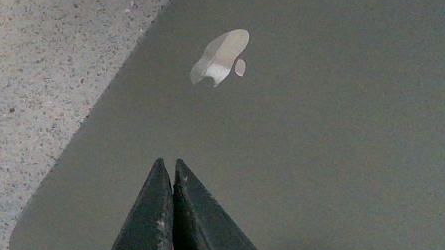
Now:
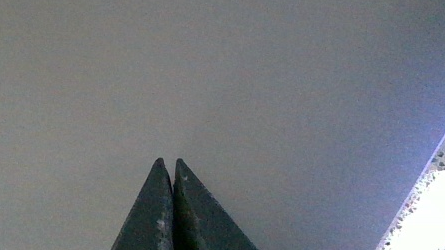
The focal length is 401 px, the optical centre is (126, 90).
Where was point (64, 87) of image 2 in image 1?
hidden
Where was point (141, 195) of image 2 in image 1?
on the gripper
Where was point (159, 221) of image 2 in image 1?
on the gripper
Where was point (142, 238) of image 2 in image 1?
on the gripper
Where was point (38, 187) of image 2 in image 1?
out of view
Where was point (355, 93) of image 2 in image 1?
out of view
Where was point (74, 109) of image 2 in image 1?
hidden
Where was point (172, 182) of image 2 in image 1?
on the gripper
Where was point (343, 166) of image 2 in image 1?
out of view
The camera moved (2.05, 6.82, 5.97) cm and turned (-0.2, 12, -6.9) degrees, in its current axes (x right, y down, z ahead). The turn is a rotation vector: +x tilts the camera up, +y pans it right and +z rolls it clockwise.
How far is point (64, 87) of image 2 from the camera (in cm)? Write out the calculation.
Same point in image 1: hidden, so can't triangulate
Estimated depth ≈ 14.1 cm
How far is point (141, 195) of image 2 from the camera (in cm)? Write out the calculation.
Same point in image 1: it moves with the camera, so can't triangulate
Estimated depth ≈ 8.1 cm
